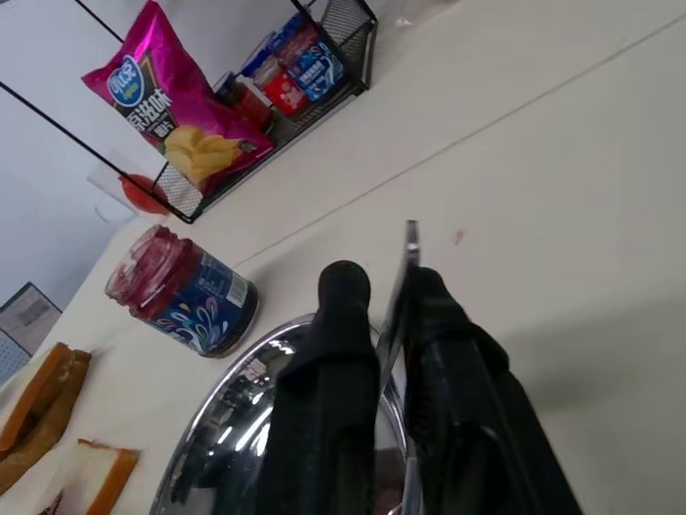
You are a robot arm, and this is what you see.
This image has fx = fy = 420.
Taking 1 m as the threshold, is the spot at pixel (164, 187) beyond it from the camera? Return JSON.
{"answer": false}
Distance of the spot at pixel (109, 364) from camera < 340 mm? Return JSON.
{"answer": false}
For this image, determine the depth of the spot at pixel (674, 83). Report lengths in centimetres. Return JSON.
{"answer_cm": 16.5}
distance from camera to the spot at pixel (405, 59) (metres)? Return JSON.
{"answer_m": 0.380}
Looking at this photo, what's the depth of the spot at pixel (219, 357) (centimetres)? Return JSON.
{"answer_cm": 28.1}
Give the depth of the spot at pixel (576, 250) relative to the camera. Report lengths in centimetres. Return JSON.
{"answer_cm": 14.9}
